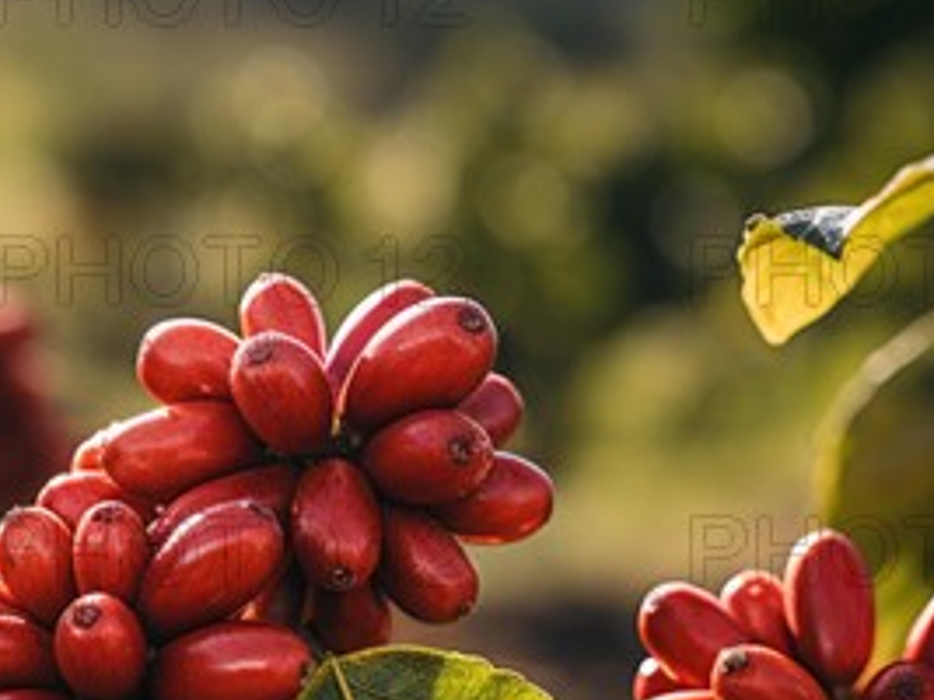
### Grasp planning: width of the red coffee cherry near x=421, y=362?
10 mm

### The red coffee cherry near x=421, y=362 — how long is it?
17 mm

